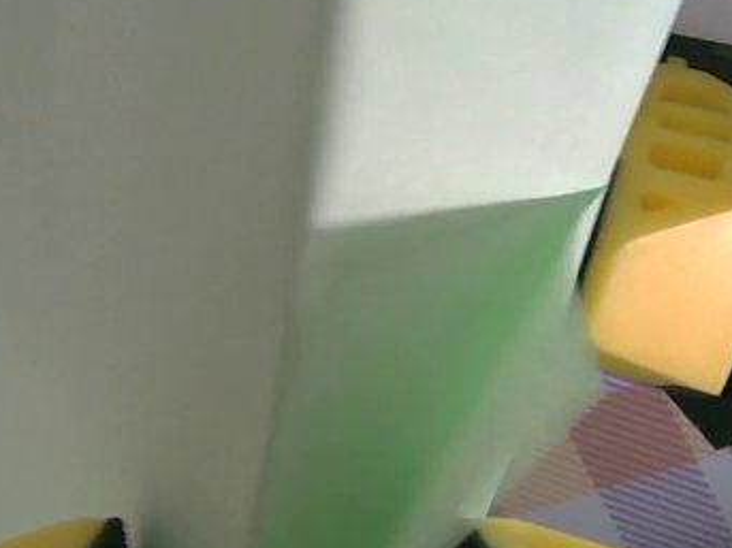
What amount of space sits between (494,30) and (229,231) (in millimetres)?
29

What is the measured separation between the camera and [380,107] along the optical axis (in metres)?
0.066

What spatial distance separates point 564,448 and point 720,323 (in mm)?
689

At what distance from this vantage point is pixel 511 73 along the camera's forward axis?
7.3 cm

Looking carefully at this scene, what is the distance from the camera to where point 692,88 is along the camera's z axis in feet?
0.476

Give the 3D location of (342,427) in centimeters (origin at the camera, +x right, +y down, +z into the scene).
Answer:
(-0.2, 1.4, 7.6)

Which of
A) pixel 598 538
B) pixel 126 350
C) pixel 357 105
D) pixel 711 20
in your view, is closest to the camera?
pixel 357 105

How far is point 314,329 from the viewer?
0.071 metres

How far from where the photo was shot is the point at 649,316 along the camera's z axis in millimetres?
115

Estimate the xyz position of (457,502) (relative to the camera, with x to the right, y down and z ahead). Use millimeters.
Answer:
(9, 24, 89)

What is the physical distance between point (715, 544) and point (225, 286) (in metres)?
0.825

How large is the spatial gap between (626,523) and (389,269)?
0.798 m

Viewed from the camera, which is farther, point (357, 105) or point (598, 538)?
point (598, 538)

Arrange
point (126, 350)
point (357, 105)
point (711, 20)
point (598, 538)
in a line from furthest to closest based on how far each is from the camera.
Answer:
point (598, 538)
point (711, 20)
point (126, 350)
point (357, 105)

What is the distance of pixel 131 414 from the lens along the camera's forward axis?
95mm

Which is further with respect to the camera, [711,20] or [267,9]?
[711,20]

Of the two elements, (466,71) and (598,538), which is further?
(598,538)

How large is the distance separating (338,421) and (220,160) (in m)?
0.026

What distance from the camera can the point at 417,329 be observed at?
0.078 metres

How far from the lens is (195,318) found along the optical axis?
0.081 m

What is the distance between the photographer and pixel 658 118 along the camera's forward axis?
13.4 cm

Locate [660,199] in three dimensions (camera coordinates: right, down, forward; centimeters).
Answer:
(3.9, -1.0, 11.6)
